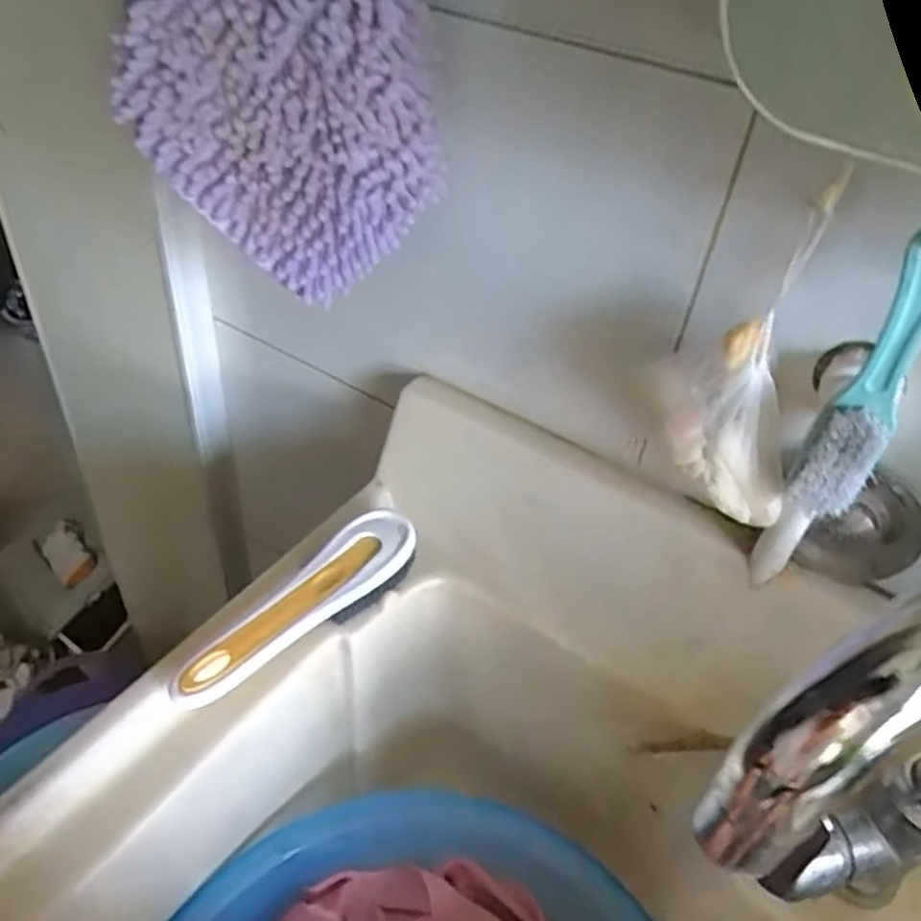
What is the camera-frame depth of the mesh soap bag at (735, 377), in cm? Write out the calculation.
Edges: (847, 165), (770, 526)
Actual size across the view ~ 18.9 cm
Size in pixels = sqrt((847 - 770)**2 + (526 - 165)**2) = 369 px
Focal length ~ 750 px
Depth = focal length * actual size / size in pixels = 750 * 18.9 / 369 = 38.4 cm
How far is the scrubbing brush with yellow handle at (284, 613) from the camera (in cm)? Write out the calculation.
Edges: (179, 703), (409, 521)
Actual size across the view ~ 19.3 cm
Size in pixels = sqrt((409 - 179)**2 + (703 - 521)**2) = 293 px
Depth = focal length * actual size / size in pixels = 750 * 19.3 / 293 = 49.4 cm
